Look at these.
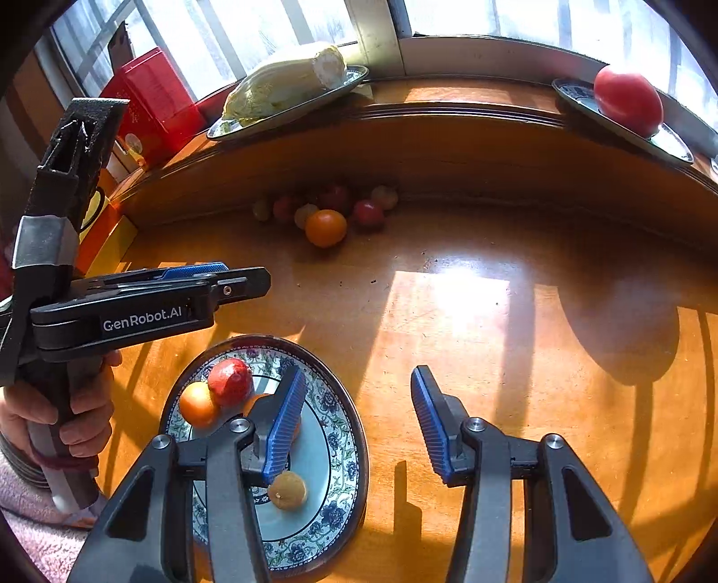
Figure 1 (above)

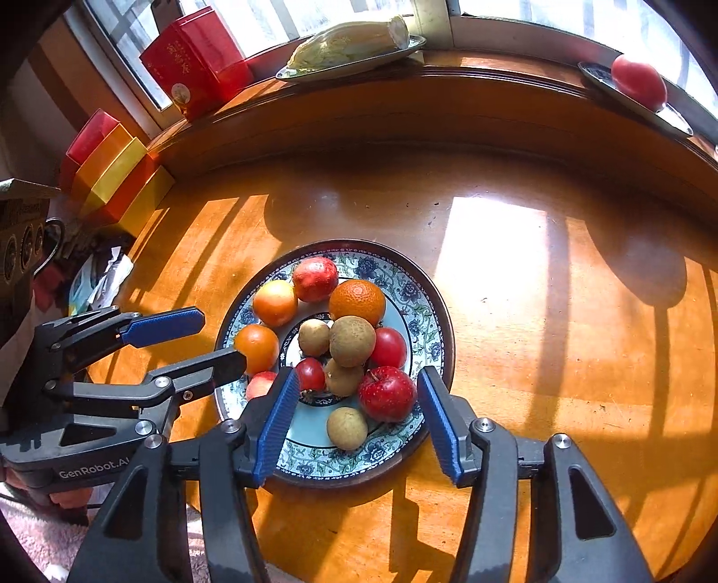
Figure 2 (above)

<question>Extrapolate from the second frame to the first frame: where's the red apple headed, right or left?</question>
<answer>left</answer>
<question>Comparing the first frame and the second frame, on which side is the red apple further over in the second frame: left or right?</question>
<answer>right</answer>
